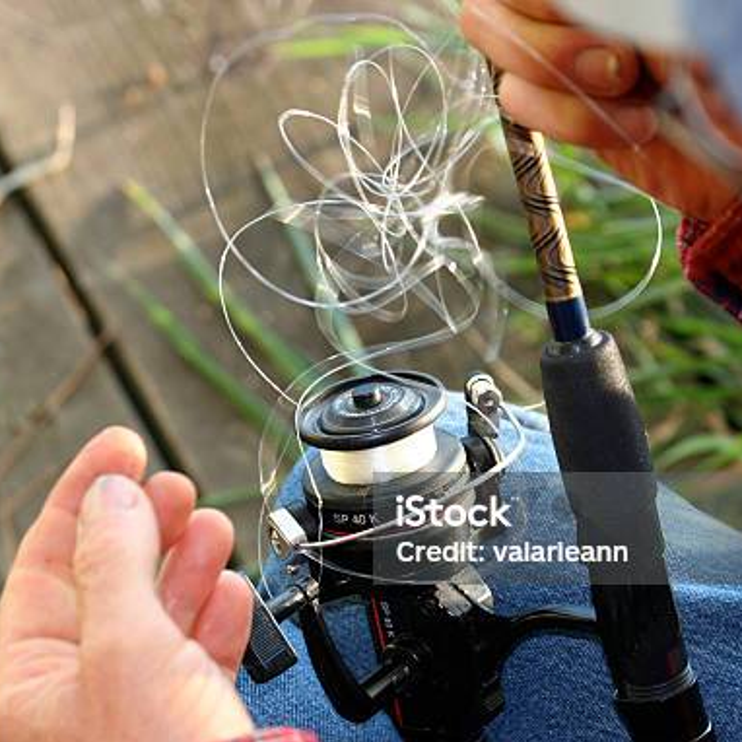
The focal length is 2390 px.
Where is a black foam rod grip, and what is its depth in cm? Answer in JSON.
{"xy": [612, 505], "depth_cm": 85.9}
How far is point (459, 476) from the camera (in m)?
0.906
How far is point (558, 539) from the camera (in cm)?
94.6
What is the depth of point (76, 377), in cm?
144.1
